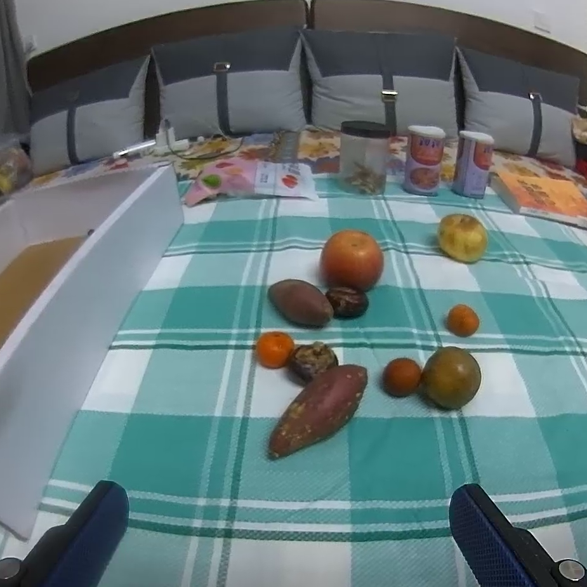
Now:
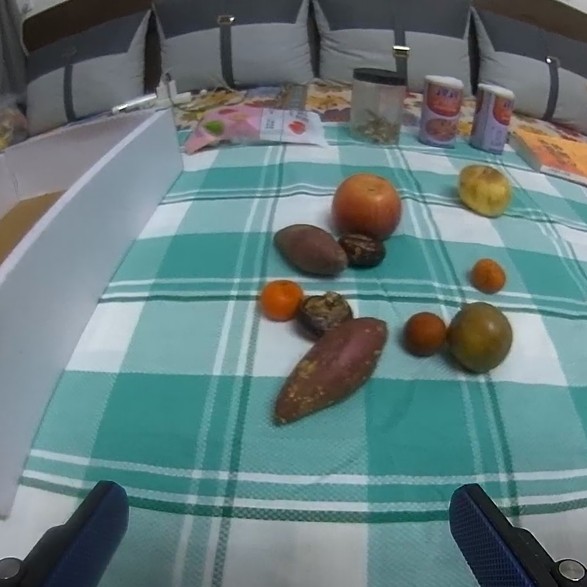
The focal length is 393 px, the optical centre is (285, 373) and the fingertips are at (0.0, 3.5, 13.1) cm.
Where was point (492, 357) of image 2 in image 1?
[461, 396]
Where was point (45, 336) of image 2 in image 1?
[62, 378]
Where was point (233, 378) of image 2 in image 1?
[232, 419]
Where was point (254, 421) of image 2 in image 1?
[251, 456]
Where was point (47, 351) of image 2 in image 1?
[64, 392]
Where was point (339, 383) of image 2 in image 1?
[324, 422]
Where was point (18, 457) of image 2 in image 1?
[38, 486]
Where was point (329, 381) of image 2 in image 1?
[315, 421]
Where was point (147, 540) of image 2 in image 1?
[157, 559]
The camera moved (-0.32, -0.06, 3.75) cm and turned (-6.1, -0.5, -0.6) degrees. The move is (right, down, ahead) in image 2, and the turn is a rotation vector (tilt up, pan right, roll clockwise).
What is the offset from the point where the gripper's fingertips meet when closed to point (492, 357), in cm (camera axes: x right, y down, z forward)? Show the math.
Same point in image 1: (461, 396)
Lens distortion: too large to triangulate
Estimated depth ~ 23.7 cm
Right of the camera ~ 13.9 cm
Down from the camera ~ -1.0 cm
Offset = (right, down, depth) - fingertips = (13.9, -1.0, 23.7) - (0.0, 3.5, 13.1) = (13.9, -4.5, 10.6) cm
Would the fingertips close on that exact spot? no
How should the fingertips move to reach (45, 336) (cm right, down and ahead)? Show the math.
Same point in image 1: (62, 378)
Lens distortion: too large to triangulate
Estimated depth ~ 25.2 cm
Right of the camera ~ -17.9 cm
Down from the camera ~ -2.8 cm
Offset = (right, down, depth) - fingertips = (-17.9, -2.8, 25.2) - (0.0, 3.5, 13.1) = (-17.9, -6.3, 12.1) cm
Would the fingertips close on that exact spot? no
